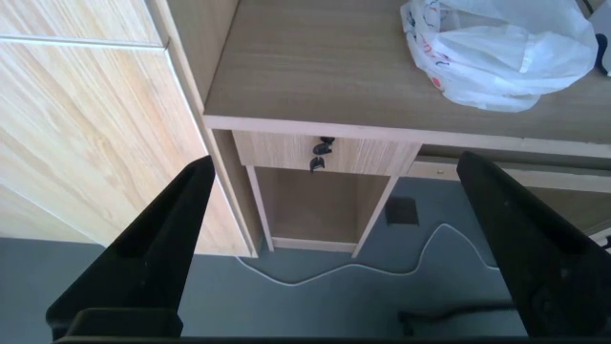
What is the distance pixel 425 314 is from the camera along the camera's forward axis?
1003 millimetres

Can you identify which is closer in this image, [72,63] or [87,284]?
[87,284]

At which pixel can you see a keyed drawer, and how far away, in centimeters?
(325,153), 49.4 centimeters

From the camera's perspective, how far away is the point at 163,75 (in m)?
0.368

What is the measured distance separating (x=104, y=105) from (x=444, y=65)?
1.538 feet

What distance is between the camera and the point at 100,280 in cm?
7.6

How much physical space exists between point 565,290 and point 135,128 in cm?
50.1

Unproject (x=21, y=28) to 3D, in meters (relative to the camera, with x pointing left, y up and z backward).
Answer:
(0.298, 0.158, -0.326)

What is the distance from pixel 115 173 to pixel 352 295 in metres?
0.763

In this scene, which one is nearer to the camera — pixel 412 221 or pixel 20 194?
pixel 20 194

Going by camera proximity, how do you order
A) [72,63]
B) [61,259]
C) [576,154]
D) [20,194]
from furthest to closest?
[61,259]
[20,194]
[576,154]
[72,63]

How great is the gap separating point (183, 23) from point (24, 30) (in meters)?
0.158

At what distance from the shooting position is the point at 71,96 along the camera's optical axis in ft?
1.332

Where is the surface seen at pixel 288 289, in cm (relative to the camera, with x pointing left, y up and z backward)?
(6.4, -34.5, -100.8)

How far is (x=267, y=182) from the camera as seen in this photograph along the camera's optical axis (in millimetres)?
796

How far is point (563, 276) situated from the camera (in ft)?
0.263

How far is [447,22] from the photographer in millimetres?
566

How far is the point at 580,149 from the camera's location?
0.459 m

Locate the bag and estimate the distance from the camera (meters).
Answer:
[496,43], 0.400 meters
